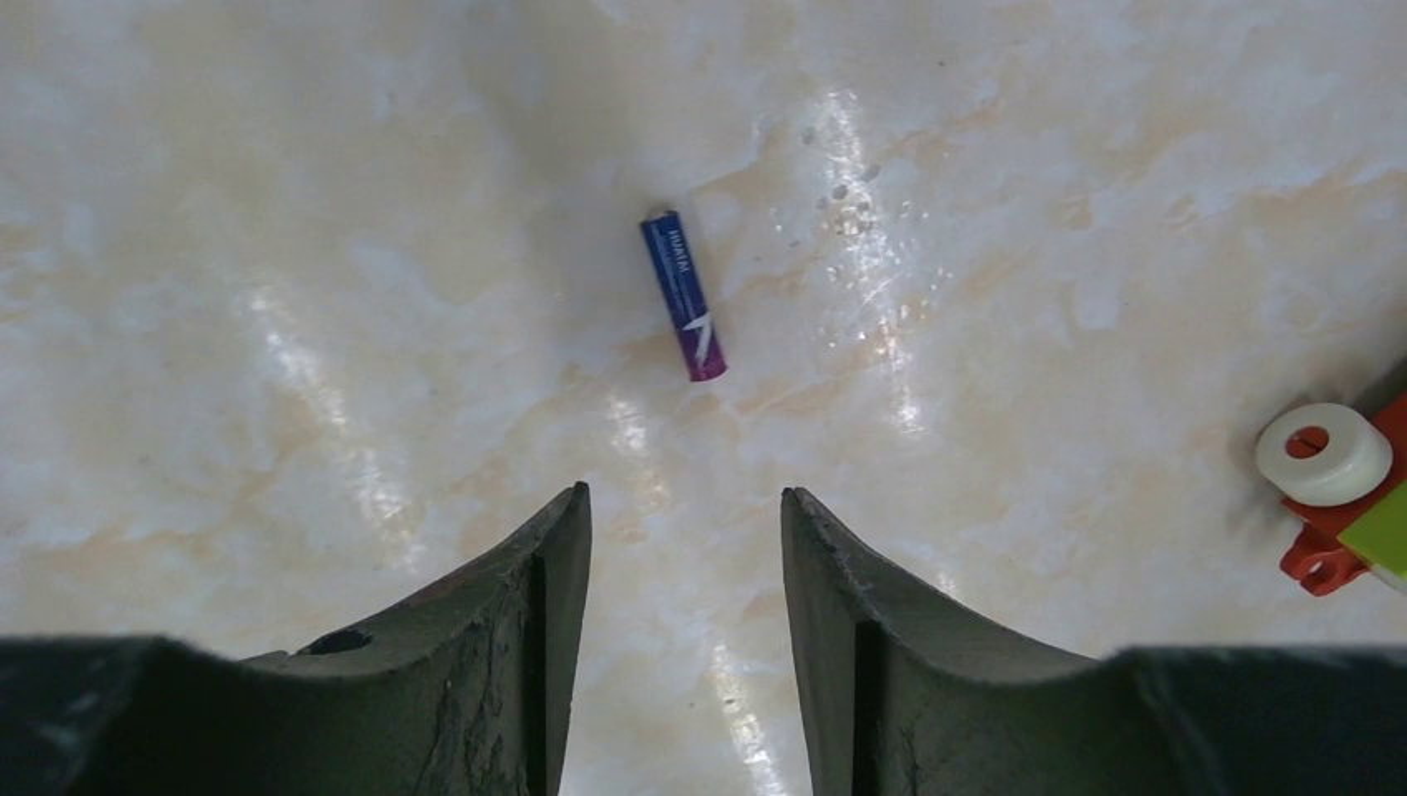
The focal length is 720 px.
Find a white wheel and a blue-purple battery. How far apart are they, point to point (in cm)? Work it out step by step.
White wheel: at (1326, 456), depth ~ 19.3 cm
Blue-purple battery: at (684, 294), depth ~ 18.2 cm
Gap in the image plane ~ 17.9 cm
Depth gap = 19.3 - 18.2 = 1.1 cm
Straight-line distance = sqrt(gap in the image plane**2 + depth gap**2) = sqrt(17.9**2 + 1.1**2) = 17.9 cm
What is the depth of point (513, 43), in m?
0.164
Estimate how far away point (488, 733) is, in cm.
7.5
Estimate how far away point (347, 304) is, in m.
0.184
